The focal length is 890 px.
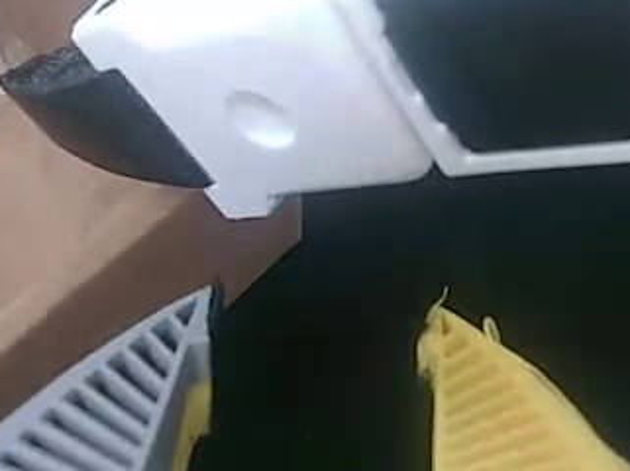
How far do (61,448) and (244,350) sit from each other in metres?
0.131

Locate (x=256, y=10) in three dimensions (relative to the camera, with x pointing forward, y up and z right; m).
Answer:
(0.104, 0.027, -0.007)

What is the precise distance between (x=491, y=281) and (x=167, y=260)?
0.304 feet

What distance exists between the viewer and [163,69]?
0.120 meters

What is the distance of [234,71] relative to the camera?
113 millimetres

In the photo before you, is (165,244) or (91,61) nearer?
(91,61)

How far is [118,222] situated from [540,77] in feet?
0.355

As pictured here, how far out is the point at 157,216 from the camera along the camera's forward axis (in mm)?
180

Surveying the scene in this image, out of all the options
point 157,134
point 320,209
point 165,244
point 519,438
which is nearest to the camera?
point 519,438

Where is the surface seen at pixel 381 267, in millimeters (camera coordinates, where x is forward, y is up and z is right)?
(241, -9, 18)

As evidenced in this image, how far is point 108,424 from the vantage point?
4.00 inches

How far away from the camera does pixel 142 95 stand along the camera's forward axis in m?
0.127

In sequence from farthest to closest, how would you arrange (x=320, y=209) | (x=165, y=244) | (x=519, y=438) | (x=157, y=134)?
(x=320, y=209), (x=165, y=244), (x=157, y=134), (x=519, y=438)

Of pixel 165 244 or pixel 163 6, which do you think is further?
pixel 165 244

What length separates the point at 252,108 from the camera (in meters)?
0.120

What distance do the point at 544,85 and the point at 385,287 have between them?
0.477 ft

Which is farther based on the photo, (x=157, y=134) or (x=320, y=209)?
(x=320, y=209)

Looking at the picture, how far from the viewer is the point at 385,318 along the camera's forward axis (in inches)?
9.11

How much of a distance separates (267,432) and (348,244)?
0.057 metres

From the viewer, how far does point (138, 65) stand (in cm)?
12.2

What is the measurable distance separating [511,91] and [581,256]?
15.4cm

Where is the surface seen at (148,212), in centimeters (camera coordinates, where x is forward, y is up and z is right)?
(18.0, 0.5, -3.4)

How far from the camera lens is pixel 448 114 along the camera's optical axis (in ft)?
0.340
